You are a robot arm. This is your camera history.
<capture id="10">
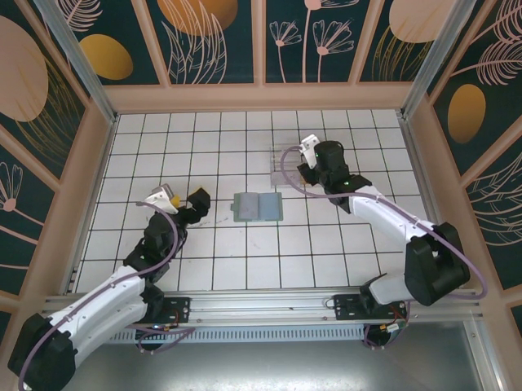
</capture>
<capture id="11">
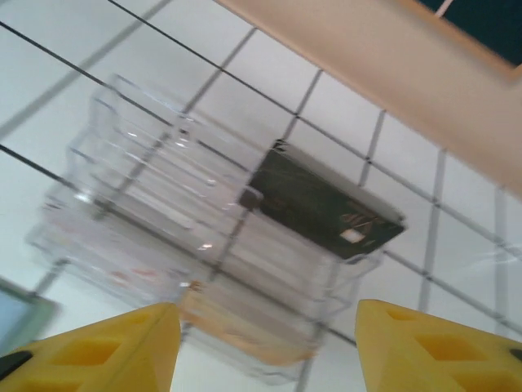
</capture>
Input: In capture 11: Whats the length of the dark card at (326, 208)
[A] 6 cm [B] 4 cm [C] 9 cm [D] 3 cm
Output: [C] 9 cm
